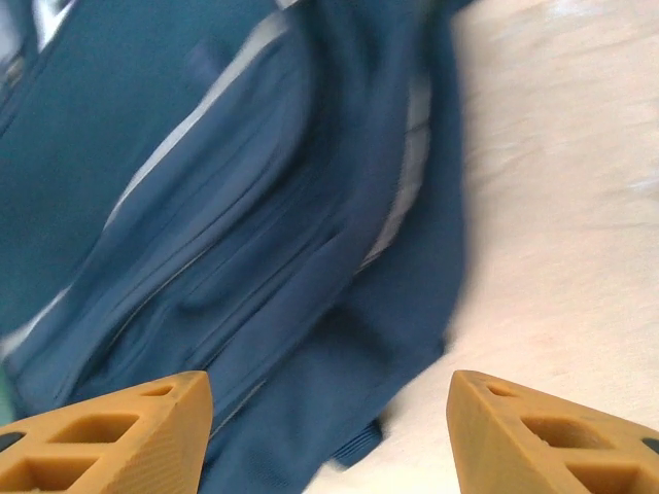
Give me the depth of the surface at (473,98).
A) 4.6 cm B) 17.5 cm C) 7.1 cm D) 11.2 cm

B

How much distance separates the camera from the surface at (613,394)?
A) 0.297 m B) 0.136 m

B

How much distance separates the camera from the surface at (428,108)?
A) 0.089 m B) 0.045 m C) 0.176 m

C

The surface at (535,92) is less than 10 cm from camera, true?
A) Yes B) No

B

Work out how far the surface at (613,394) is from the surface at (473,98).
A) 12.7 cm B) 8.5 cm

A

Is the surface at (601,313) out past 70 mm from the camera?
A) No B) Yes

B

